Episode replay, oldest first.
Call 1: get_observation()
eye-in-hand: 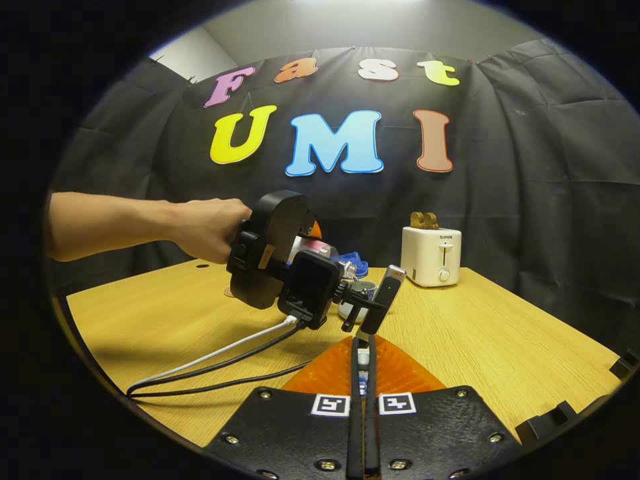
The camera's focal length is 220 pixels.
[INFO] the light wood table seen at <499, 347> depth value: 0.18 m
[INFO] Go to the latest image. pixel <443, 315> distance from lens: 0.32 m
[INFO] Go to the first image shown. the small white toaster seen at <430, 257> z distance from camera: 0.47 m
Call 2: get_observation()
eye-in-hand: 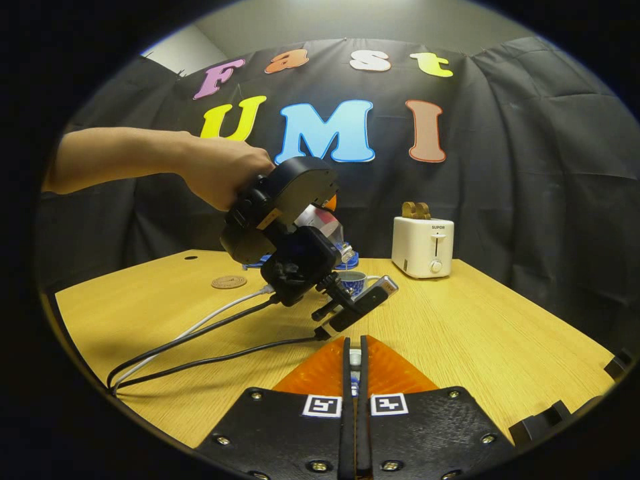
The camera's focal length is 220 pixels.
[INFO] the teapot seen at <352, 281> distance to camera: 0.33 m
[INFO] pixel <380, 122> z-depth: 0.65 m
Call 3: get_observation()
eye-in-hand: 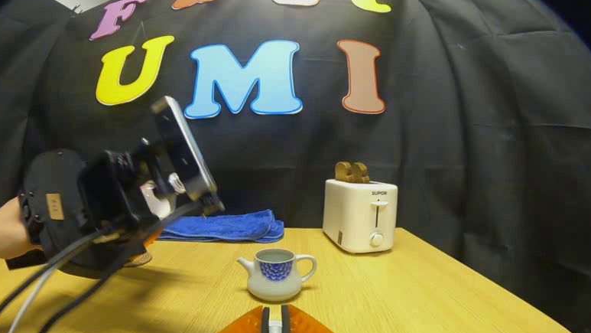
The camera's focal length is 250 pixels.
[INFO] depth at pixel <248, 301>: 0.28 m
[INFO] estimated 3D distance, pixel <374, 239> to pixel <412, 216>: 0.34 m
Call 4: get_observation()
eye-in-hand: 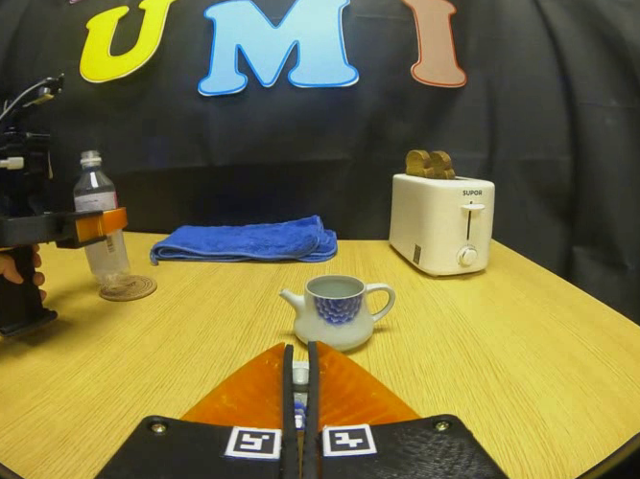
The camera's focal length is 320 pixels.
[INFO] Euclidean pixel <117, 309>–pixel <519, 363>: 0.47 m
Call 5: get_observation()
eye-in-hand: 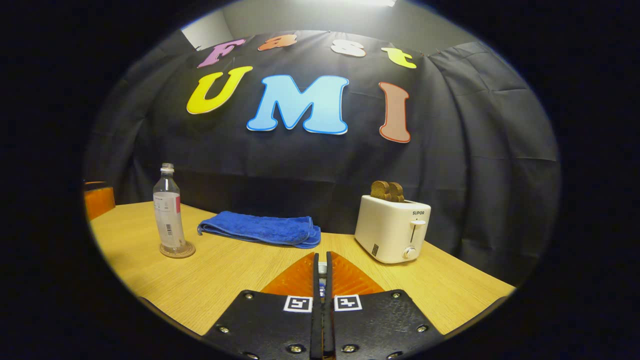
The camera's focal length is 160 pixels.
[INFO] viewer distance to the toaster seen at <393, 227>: 0.30 m
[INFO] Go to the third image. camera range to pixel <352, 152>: 0.73 m
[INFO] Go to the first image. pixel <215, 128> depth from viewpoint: 0.78 m
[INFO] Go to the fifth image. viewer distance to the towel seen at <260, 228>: 0.42 m
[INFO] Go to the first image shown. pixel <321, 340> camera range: 0.29 m
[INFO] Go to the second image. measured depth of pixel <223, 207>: 0.19 m
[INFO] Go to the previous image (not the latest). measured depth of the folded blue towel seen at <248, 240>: 0.57 m
